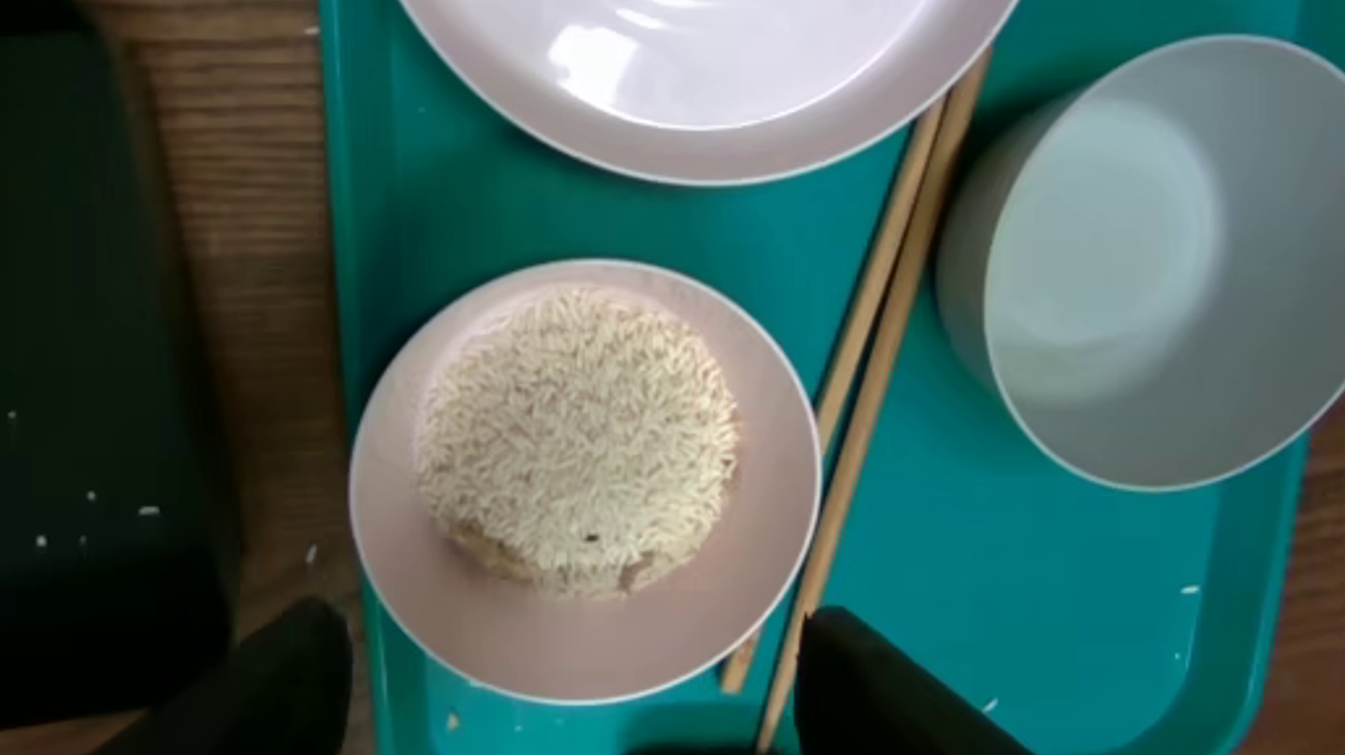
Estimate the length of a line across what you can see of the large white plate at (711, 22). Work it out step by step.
Real span ≈ 15.1 cm
Edge pixels: (421, 27), (998, 27)
Apparent span = 998 - 421 = 577 px
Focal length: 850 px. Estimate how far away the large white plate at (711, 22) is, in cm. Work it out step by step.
Distance from the camera = focal length × real span / apparent span = 850 × 15.1 / 577 = 22.2 cm
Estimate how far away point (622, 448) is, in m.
0.24
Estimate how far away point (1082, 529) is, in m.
0.29
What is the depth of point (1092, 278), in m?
0.26
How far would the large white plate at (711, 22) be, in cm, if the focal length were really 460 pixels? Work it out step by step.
Distance from the camera = focal length × real span / apparent span = 460 × 15.1 / 577 = 12.0 cm
